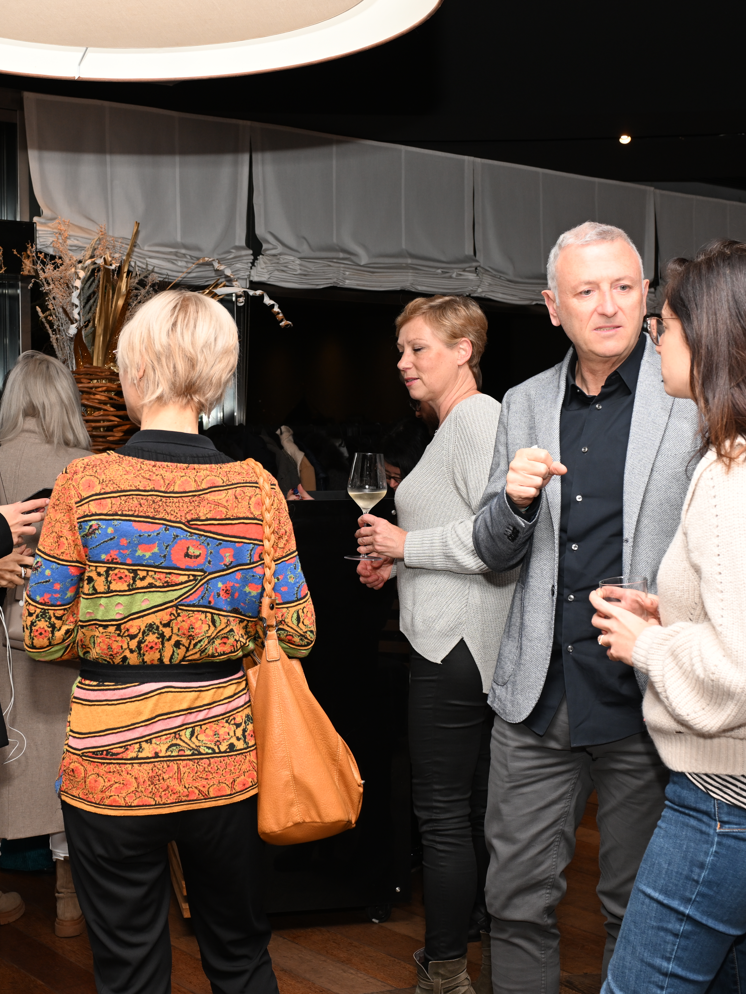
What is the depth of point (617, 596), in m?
3.361
